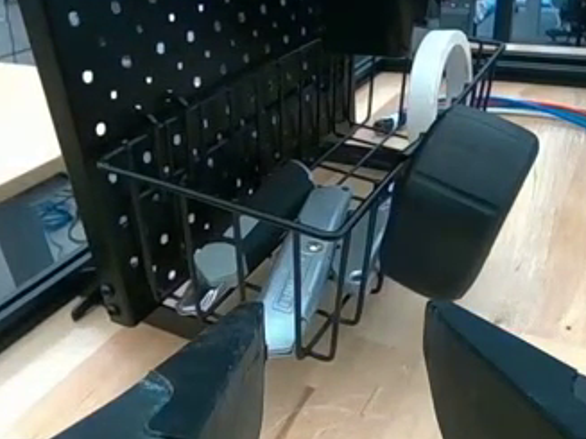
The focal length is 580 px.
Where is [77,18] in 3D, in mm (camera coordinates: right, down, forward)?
(-92, -86, 251)

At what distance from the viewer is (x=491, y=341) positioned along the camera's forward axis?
0.277 ft

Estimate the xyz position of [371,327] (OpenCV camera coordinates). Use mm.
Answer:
(46, 62, 336)

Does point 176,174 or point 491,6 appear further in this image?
point 491,6

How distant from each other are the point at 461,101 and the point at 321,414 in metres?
0.225

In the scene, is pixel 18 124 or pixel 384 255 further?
pixel 18 124

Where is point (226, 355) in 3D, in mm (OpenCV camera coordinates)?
(-9, 19, 79)

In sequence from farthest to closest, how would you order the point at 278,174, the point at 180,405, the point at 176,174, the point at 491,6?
the point at 491,6
the point at 278,174
the point at 176,174
the point at 180,405

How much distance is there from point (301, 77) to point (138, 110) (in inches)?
6.56

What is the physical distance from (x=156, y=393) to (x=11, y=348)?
322 millimetres

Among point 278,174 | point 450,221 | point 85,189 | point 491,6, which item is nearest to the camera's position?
point 450,221

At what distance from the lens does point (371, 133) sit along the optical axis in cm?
57.4

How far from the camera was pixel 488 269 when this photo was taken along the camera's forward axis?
1.235ft

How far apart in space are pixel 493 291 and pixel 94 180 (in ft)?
0.790

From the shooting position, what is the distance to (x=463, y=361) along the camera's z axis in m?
0.089

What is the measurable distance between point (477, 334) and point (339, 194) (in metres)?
0.277

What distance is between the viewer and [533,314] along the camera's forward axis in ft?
1.101

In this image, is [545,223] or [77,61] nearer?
[77,61]

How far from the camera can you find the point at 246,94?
1.228 feet

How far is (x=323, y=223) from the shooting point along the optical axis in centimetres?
33.3

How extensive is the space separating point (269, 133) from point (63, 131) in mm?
169

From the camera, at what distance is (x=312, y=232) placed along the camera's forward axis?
0.242 meters

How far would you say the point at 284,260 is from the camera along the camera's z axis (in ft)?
1.013
